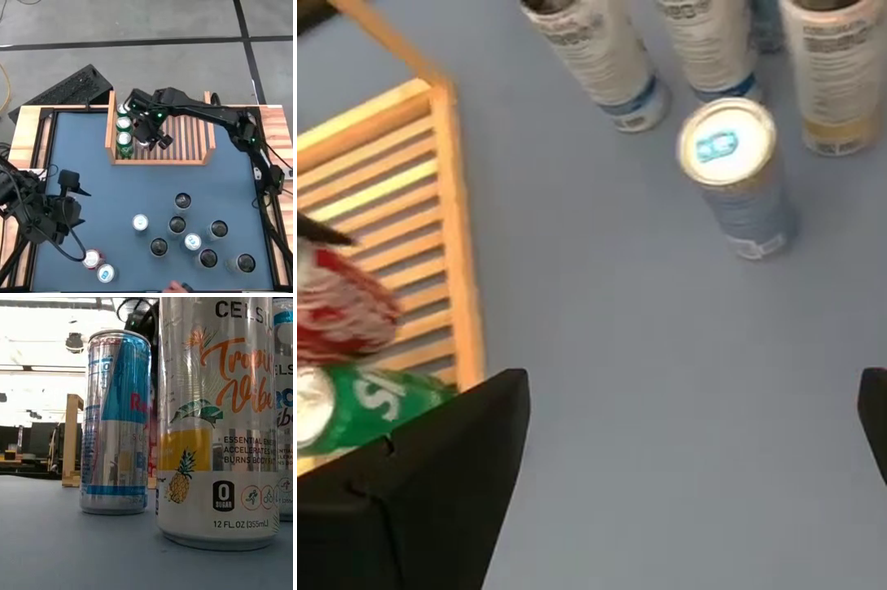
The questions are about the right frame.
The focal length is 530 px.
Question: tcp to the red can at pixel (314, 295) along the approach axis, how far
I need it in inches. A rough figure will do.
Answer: Around 9 inches

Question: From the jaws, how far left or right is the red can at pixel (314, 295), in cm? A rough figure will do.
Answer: 23 centimetres to the left

